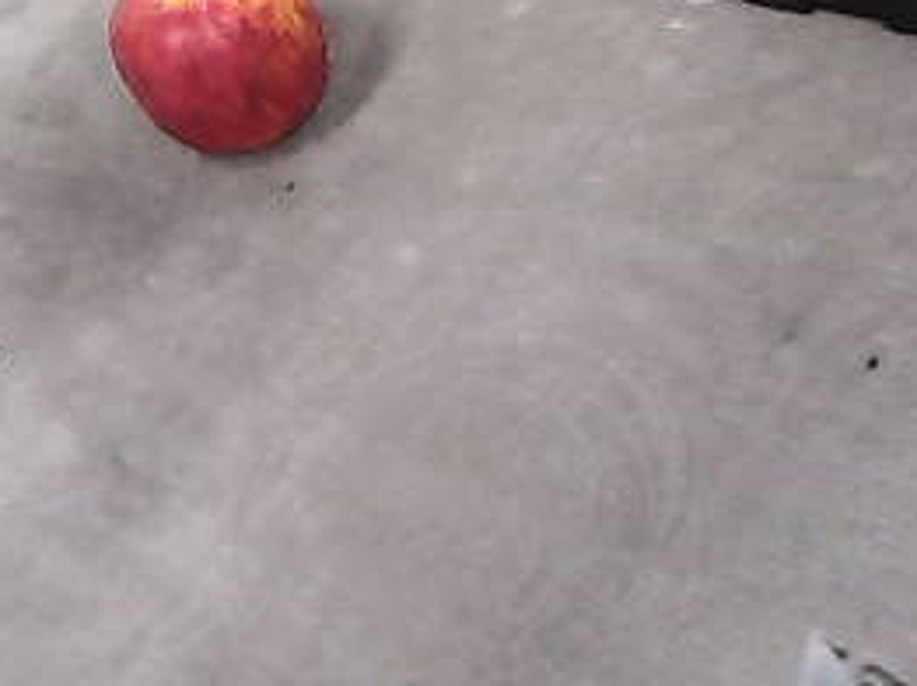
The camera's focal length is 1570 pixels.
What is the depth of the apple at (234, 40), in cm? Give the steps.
Real size: about 6.9 cm
Edges: (136, 90), (314, 1)
Size in pixels = sqrt((314 - 136)^2 + (90 - 1)^2) = 199 px
Depth = focal length * real size / size in pixels = 1570 * 6.9 / 199 = 54.4 cm
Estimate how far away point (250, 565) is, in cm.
46.6
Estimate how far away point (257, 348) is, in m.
0.52
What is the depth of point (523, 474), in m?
0.45
